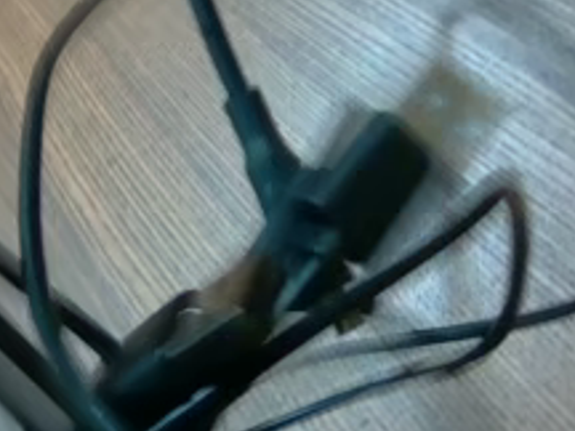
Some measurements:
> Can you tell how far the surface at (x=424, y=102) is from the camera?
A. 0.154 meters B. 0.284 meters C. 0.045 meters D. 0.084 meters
B
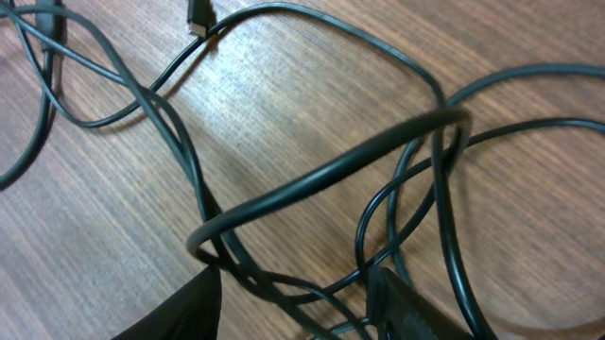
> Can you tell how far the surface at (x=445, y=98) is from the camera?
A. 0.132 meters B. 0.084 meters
A
